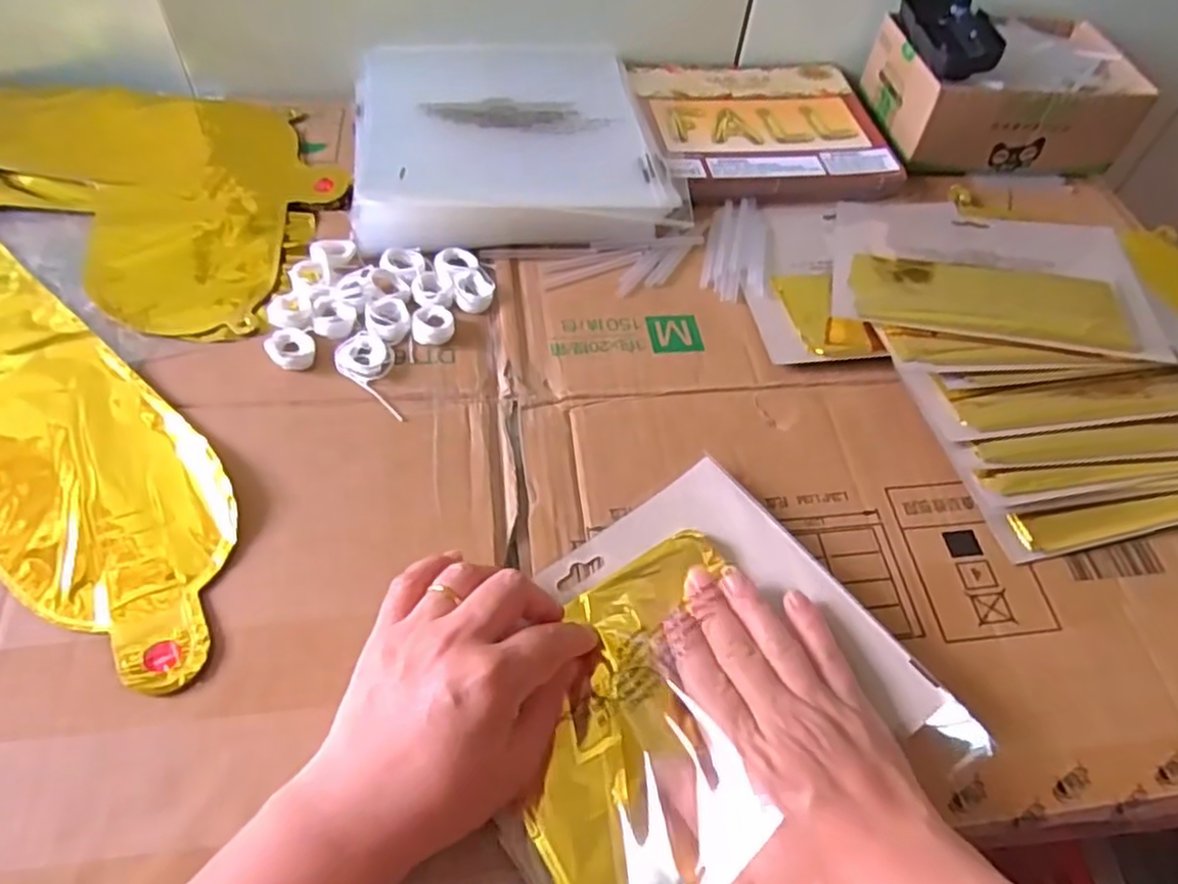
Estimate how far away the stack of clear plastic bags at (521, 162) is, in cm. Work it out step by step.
Opposite edges: (350, 212), (689, 195)
True size ≈ 25.8 cm
Size in the image = √((689 - 350)² + (212 - 195)²) = 339 px
Focal length ≈ 740 px
Depth = focal length × true size / size in the image = 740 × 25.8 / 339 = 56.3 cm
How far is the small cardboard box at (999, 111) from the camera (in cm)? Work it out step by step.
Opposite edges: (859, 87), (1158, 96)
True size ≈ 24.6 cm
Size in the image = √((1158 - 859)² + (96 - 87)²) = 299 px
Depth = focal length × true size / size in the image = 740 × 24.6 / 299 = 60.9 cm
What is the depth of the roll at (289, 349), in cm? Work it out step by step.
Opposite edges: (263, 347), (315, 347)
True size ≈ 3.1 cm
Size in the image = 315 - 263 = 52 px
Depth = focal length × true size / size in the image = 740 × 3.1 / 52 = 44.1 cm
